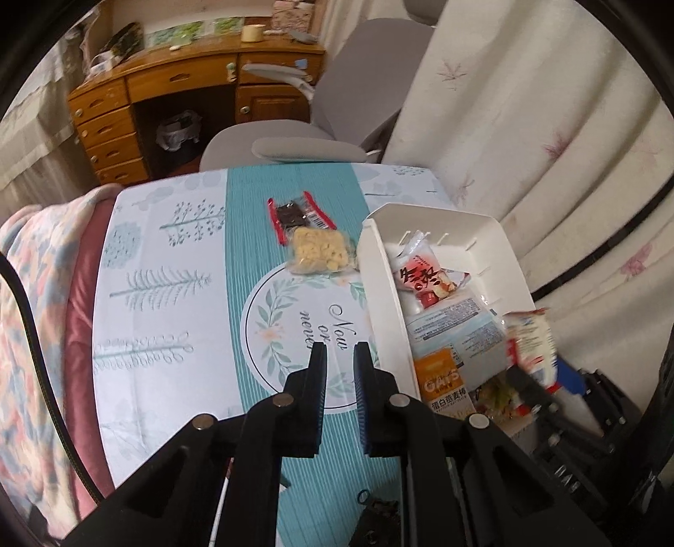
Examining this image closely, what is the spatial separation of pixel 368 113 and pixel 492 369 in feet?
1.962

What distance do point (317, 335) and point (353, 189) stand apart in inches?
10.49

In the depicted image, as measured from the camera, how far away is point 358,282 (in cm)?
35.6

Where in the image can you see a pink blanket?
[38, 295]

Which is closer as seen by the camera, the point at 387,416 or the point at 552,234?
the point at 387,416

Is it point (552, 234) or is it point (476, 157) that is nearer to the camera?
point (552, 234)

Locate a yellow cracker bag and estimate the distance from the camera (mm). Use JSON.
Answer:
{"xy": [320, 250], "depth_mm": 331}

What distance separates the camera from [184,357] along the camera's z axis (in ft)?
0.852

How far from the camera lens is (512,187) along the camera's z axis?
338 millimetres

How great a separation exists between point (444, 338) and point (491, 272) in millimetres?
200

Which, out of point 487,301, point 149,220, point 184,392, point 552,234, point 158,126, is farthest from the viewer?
point 158,126

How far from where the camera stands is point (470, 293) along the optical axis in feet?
1.042

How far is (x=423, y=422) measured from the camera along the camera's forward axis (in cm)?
6.6

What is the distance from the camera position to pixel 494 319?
0.934 feet

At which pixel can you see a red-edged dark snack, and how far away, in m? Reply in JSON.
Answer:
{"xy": [295, 215], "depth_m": 0.362}

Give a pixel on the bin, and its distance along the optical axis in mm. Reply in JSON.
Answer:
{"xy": [379, 269], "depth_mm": 287}

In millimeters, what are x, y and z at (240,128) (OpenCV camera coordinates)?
(-335, -554, 752)

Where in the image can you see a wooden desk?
(177, 84)

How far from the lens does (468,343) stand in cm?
26.8

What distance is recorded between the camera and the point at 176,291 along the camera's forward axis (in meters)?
0.290

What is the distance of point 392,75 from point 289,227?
1.539ft

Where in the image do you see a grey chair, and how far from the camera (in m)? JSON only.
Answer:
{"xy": [295, 143], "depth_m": 0.428}

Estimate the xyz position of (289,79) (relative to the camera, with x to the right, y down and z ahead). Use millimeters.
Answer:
(-164, -725, 695)
